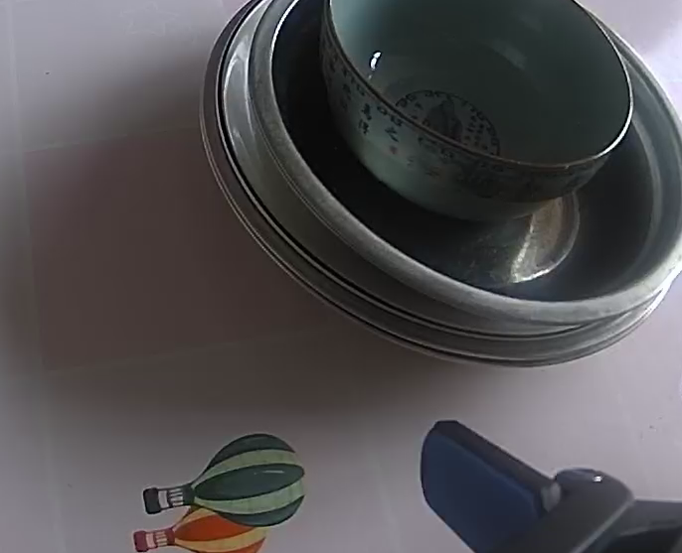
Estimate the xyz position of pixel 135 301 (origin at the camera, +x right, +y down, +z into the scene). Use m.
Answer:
(-0.070, 0.009, 0.246)

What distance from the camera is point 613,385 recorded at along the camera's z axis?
10.59 inches

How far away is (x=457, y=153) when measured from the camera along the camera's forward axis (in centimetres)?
21.4

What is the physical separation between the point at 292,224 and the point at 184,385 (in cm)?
6.3

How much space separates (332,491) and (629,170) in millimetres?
170

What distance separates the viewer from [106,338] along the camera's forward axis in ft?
0.78

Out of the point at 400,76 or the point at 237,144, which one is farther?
the point at 400,76

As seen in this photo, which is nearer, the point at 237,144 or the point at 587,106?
the point at 237,144

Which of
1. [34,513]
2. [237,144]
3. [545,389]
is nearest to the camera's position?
[34,513]

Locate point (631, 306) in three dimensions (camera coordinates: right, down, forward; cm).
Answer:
(9.6, 1.0, 22.9)

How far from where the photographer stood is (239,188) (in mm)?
230

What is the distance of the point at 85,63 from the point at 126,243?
97 millimetres

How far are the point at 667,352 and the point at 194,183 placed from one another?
7.97 inches

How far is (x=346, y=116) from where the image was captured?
23.3cm

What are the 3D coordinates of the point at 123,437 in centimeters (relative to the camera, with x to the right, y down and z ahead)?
(-6.7, 5.1, 22.1)

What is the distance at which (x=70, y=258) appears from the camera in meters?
0.25

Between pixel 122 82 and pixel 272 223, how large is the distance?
0.12 metres

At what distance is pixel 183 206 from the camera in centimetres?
26.9

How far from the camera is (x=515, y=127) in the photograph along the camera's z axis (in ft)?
0.95

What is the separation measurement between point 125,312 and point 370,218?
0.09 meters

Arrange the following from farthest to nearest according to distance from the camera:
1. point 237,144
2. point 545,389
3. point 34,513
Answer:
1. point 545,389
2. point 237,144
3. point 34,513

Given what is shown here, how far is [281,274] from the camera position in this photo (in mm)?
263
